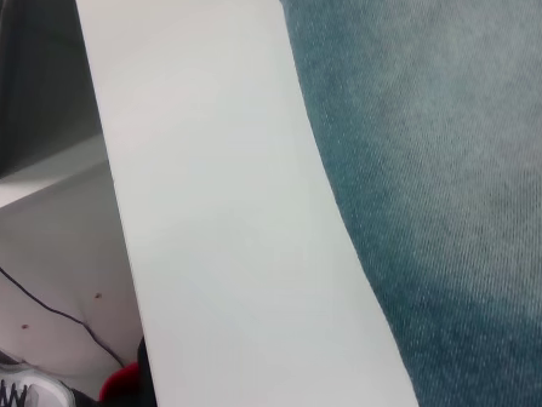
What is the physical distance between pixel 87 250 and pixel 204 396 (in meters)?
0.518

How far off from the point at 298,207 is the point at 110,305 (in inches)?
23.66

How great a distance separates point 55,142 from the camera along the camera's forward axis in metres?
0.680

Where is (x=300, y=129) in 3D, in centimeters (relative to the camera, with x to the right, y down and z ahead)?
(1.2, -3.0, 29.3)

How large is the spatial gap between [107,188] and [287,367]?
1.524 ft

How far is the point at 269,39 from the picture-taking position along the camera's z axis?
32.8 centimetres

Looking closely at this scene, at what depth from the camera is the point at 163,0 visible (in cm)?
37.5

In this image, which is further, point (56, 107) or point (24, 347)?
point (24, 347)

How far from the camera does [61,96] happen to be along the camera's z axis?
2.333 ft

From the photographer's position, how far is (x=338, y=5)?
29.9 centimetres

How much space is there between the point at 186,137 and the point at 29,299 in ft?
1.778

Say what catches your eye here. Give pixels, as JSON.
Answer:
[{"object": "shorts", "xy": [511, 184]}, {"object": "shoe", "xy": [12, 394]}]

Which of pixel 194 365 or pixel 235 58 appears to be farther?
pixel 235 58

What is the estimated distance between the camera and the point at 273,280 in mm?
259

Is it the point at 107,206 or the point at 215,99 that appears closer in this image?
the point at 215,99

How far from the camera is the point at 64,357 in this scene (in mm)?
907

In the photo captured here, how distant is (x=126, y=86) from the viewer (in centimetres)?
35.1

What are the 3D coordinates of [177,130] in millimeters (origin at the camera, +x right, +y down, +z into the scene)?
(-41, -32, 321)
